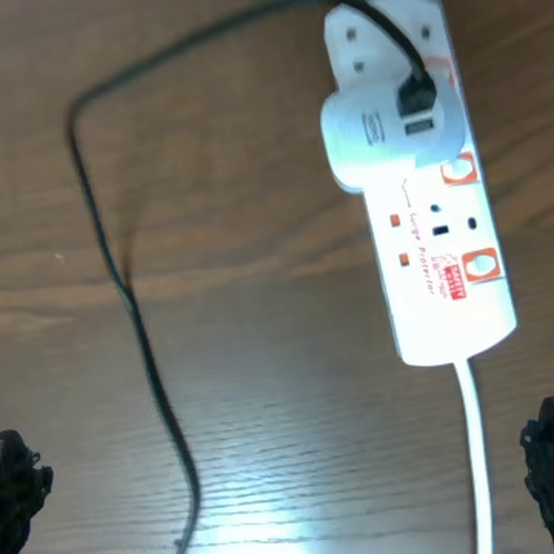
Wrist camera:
The end effector reaches the white adapter at (402, 159) with its fingertips after moving 2.6 inches to the right, 0.8 inches up and 6.9 inches forward.
